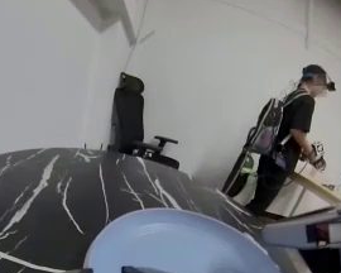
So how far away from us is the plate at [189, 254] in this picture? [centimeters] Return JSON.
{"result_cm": 23.1}
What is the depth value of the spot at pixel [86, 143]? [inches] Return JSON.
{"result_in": 48.9}
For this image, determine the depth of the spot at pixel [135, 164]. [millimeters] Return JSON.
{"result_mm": 634}
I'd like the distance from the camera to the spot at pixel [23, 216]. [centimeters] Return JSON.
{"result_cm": 21.4}
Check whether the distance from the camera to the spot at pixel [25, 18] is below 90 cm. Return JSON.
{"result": true}
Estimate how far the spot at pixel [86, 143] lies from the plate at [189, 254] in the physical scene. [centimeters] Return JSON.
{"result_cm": 118.8}
